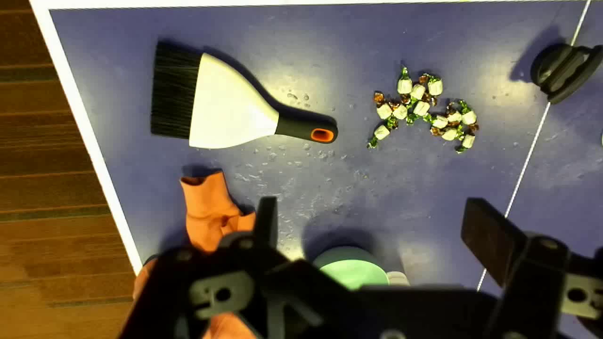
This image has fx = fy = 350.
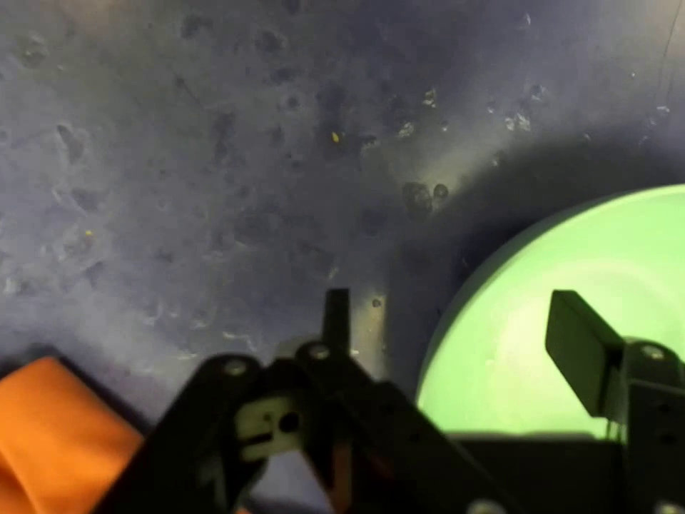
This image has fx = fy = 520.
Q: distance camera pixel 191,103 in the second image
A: 21.1 centimetres
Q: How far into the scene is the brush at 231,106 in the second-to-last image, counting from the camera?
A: 50.6 centimetres
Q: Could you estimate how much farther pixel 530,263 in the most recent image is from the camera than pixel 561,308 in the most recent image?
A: 5.6 centimetres
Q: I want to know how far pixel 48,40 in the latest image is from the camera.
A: 20.7 centimetres
